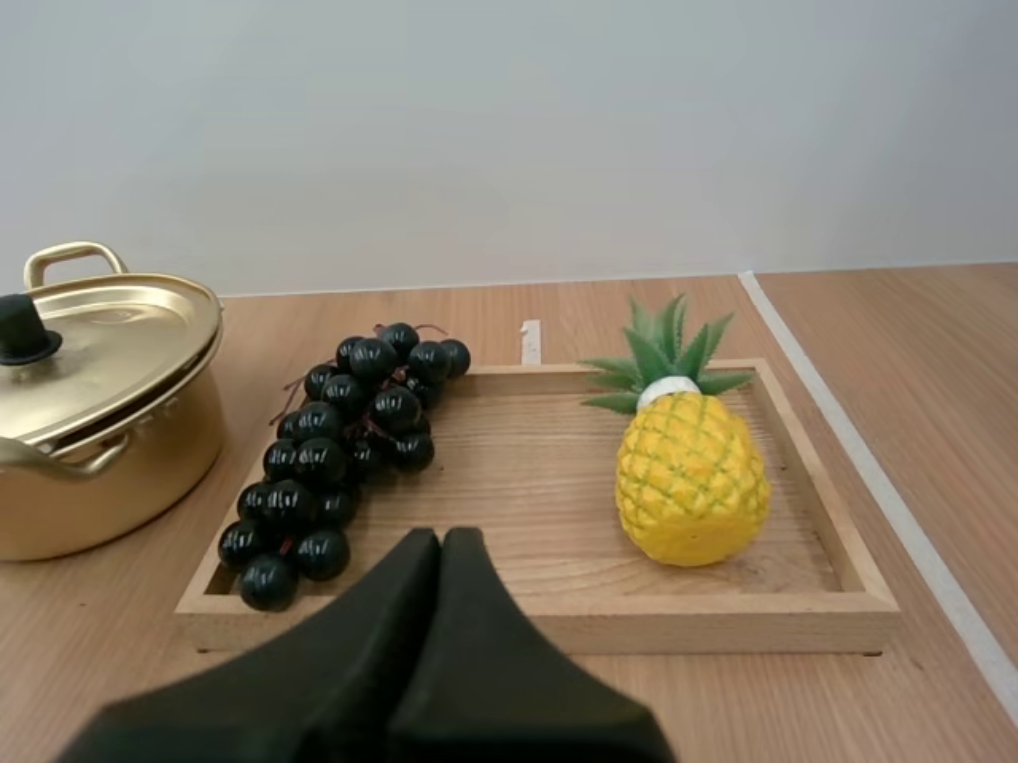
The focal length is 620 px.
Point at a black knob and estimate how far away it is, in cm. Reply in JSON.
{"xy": [26, 342], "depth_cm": 27.9}
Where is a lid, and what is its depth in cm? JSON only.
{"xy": [132, 329], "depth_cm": 30.6}
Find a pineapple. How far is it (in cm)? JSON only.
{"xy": [691, 484], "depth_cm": 21.5}
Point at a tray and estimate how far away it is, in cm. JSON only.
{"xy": [520, 469], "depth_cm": 30.1}
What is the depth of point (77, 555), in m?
0.285
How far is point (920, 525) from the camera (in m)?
0.269
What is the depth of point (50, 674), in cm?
23.7
